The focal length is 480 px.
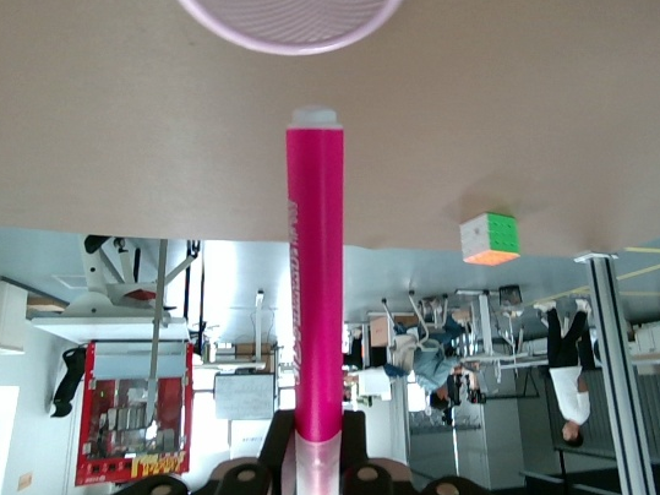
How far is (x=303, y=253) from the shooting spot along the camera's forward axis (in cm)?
12.1

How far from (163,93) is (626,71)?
1.235ft

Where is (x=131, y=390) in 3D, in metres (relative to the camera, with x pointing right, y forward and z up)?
(-0.843, 2.029, -0.608)

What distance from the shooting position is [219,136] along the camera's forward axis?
17.88 inches

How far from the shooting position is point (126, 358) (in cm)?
201.1

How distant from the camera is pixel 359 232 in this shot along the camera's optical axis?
75.7cm

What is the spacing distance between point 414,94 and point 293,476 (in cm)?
33.4

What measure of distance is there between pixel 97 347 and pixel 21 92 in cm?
184.8

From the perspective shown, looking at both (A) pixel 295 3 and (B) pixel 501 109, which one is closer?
(A) pixel 295 3

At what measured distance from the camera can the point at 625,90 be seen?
403mm

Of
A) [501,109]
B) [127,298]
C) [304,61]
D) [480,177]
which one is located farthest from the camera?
[127,298]

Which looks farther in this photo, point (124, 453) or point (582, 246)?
point (124, 453)

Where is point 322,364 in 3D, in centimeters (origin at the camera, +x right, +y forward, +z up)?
(-0.2, 13.1, -3.2)

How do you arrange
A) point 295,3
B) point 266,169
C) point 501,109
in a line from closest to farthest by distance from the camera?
point 295,3 < point 501,109 < point 266,169

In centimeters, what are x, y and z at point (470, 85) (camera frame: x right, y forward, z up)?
(11.7, 39.1, 13.4)

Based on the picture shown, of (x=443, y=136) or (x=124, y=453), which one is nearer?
(x=443, y=136)

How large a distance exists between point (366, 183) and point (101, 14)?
33.4 cm

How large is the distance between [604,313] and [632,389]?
145mm

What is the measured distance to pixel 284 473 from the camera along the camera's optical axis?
0.135 meters

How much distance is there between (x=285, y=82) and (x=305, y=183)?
0.290m

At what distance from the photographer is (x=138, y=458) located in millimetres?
1952

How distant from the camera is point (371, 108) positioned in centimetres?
42.0

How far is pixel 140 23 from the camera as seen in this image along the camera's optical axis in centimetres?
31.4
